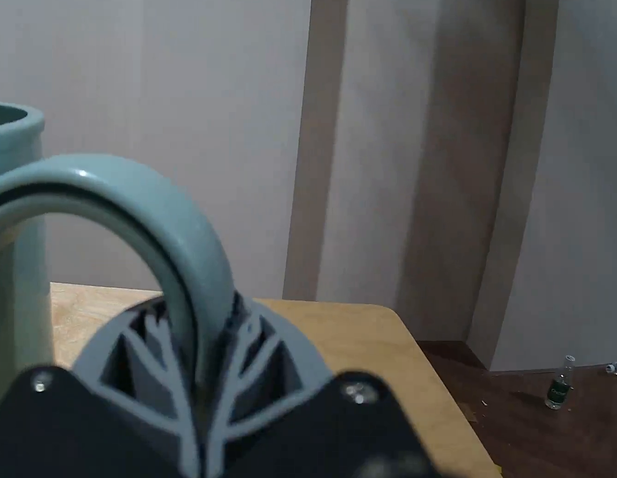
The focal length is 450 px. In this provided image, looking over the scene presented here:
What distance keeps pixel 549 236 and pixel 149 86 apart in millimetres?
1389

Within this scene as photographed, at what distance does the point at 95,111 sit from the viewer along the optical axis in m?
1.370

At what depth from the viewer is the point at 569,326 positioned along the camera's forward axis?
1.742 metres

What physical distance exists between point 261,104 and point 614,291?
57.81 inches

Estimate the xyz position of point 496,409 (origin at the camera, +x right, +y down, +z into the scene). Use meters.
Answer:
(0.608, 0.550, 1.545)

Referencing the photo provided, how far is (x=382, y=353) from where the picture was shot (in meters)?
0.405

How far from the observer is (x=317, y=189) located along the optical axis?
1611 mm

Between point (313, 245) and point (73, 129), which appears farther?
point (313, 245)

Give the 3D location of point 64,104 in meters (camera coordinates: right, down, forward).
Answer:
(-0.812, -0.443, 1.344)

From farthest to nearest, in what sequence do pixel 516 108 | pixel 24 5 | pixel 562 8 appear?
1. pixel 516 108
2. pixel 562 8
3. pixel 24 5

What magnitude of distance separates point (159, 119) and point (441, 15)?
1007 millimetres

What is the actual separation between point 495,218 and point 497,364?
52.4cm

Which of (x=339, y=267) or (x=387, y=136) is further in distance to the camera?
(x=339, y=267)

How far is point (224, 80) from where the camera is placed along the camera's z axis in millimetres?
1247

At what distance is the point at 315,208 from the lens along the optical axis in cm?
163.4

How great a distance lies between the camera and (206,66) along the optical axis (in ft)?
4.018

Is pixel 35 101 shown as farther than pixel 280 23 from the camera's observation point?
Yes

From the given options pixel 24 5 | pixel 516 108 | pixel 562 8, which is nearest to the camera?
pixel 24 5

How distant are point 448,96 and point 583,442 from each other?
117.5cm

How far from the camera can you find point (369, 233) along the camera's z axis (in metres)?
1.700

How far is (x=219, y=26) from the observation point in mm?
1194

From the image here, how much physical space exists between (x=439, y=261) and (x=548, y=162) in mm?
513

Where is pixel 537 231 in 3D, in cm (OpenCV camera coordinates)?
(76.3, -1.5, 158.5)
